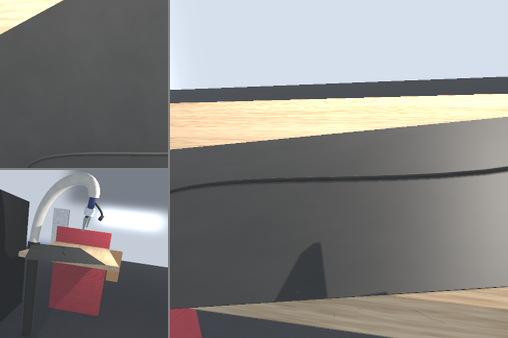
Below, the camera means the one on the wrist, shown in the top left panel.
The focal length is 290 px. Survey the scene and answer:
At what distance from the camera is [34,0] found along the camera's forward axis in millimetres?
270

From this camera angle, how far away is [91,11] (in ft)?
0.845

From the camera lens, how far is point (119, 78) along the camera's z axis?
0.282 m

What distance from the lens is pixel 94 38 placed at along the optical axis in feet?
0.886

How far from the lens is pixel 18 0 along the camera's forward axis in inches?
10.84
